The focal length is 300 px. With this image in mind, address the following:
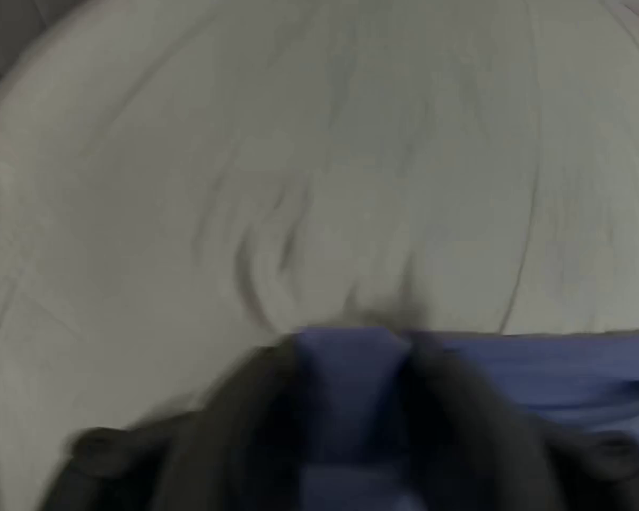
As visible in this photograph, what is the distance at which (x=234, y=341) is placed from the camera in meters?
0.110

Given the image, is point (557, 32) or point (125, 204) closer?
point (125, 204)

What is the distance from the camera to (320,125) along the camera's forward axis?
14.3 cm

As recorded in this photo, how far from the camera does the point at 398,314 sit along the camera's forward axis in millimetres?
108

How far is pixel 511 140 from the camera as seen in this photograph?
0.434 feet

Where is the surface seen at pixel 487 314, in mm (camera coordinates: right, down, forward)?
(64, 25, 104)

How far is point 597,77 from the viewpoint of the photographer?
0.154 meters

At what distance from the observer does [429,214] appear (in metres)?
0.121

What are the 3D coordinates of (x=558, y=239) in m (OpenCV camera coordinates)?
(0.110, -0.004, 0.111)

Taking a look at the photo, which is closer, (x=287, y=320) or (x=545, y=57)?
(x=287, y=320)

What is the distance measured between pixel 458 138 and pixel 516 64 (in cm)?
11.1

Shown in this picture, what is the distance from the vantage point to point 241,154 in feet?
0.461

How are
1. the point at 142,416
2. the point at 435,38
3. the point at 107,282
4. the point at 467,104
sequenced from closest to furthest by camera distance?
the point at 142,416, the point at 107,282, the point at 467,104, the point at 435,38

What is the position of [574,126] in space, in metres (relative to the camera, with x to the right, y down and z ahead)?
(0.164, -0.079, 0.134)

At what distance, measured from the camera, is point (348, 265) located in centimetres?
11.6

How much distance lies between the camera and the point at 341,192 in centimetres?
12.8

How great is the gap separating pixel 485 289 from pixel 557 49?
0.254 m

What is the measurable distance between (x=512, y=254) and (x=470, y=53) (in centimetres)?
15.6

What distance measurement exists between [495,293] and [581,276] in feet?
0.162

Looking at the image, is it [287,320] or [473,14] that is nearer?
[287,320]

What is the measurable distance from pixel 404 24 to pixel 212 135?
6.76 inches

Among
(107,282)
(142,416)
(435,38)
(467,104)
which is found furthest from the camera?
(435,38)

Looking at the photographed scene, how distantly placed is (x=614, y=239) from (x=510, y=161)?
0.074 metres
